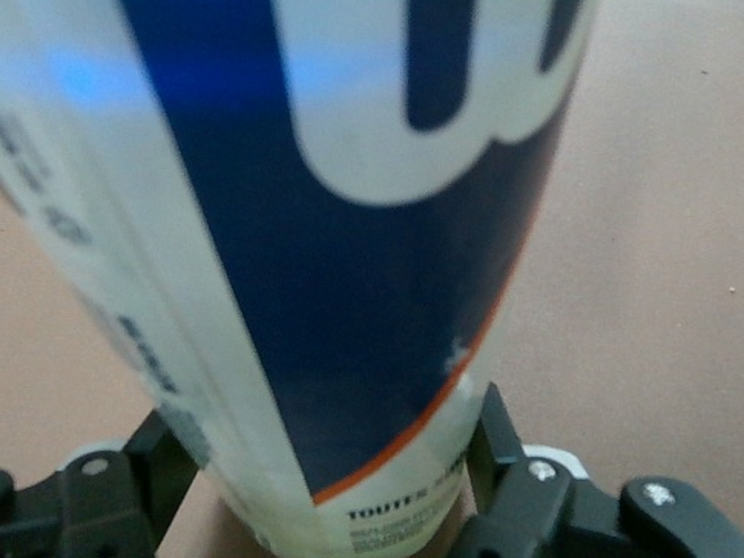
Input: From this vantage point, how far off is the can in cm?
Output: About 5.1 cm.
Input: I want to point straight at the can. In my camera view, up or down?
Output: Up.
